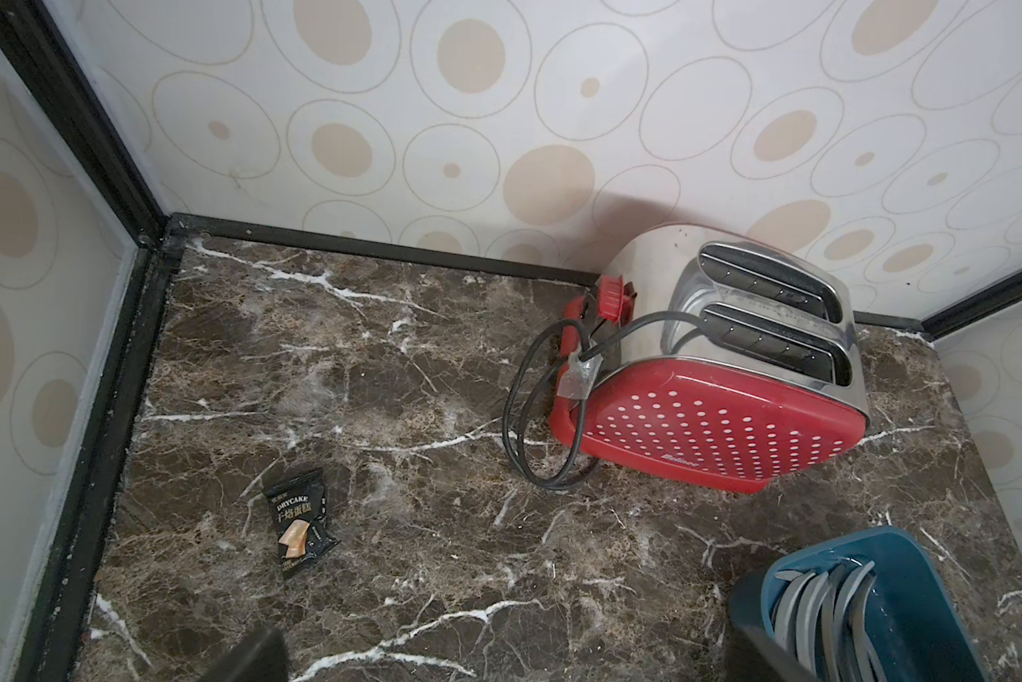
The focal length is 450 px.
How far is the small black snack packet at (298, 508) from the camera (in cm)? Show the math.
Real span ≈ 7.2 cm
Edges: (290, 479), (312, 560)
Apparent span = √((312 − 290)² + (560 − 479)²) = 84 px
Distance from the camera = focal length × real span ÷ apparent span = 450 × 7.2 ÷ 84 = 38.6 cm
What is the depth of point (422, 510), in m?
0.448
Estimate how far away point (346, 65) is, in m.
0.389
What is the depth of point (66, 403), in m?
0.422
